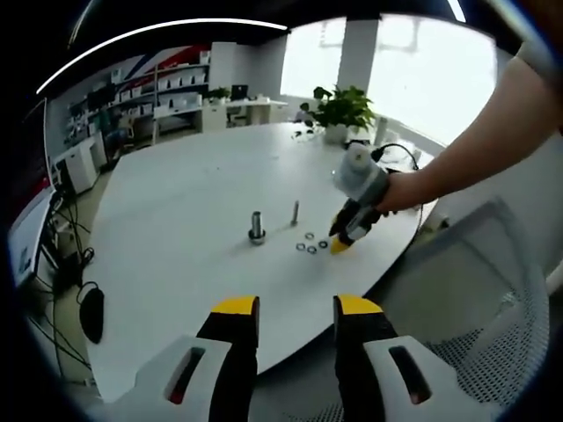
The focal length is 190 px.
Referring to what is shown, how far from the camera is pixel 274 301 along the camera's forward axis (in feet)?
0.892

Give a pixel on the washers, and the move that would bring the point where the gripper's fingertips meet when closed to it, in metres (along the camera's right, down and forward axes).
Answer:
(311, 249), offset (0.039, 0.018, 0.243)

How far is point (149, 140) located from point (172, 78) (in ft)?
5.648

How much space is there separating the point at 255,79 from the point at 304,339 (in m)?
5.413

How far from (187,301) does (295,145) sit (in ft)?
2.673

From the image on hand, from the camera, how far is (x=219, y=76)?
3.604 metres

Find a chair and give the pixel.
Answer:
(457, 291)

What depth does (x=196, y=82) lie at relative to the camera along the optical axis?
3409 millimetres

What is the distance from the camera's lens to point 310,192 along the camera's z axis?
1.757 ft

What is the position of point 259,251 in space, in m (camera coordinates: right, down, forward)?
(-0.064, 0.069, 0.348)

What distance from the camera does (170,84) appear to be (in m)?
3.040

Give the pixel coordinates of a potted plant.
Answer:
(339,106)

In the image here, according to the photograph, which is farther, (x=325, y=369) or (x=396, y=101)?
(x=396, y=101)

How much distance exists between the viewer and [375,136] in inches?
43.75

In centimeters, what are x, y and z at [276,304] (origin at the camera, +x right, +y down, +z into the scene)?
(-2.6, 14.0, 26.8)

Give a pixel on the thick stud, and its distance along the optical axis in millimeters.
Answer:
(255, 228), 341 millimeters

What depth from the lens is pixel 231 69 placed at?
11.951 feet

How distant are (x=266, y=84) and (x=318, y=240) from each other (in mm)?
4823

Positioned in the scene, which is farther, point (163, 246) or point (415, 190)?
point (163, 246)

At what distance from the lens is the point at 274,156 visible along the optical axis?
72.3 cm
